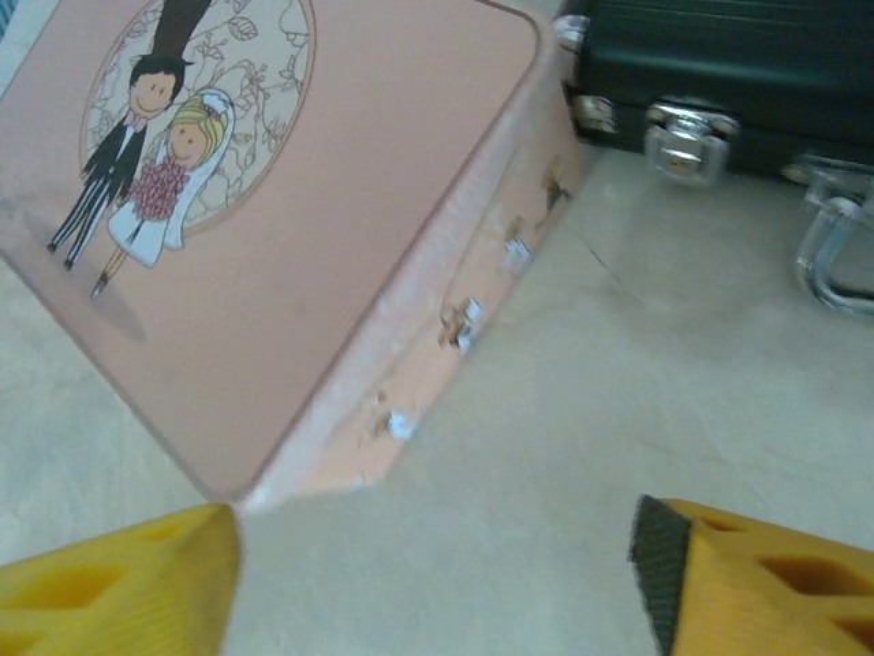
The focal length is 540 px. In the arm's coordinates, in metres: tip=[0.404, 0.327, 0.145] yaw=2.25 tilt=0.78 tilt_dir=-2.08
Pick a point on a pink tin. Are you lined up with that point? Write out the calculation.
Pink tin: pixel (275, 205)
Where the gripper would land if lowered vertically: (554, 496)
Offset right in the image ≈ -0.073 m
Offset up in the image ≈ 0.097 m
Image right, in the arm's axes = (cos(yaw), sin(yaw)) = (cos(2.25), sin(2.25)) = (-0.628, 0.778)
Image up, in the arm's axes = (-sin(yaw), cos(yaw)) = (-0.778, -0.628)
Move = offset right · image right + offset up · image up = -0.073 · (-0.628, 0.778) + 0.097 · (-0.778, -0.628) = (-0.030, -0.118) m
Goal = tip + move = (0.404, 0.327) + (-0.030, -0.118) = (0.374, 0.209) m
Length of the move = √((-0.030)² + (-0.118)²) = 0.122 m
Lined up (within 0.02 m)? 0.122 ≥ 0.02, so no
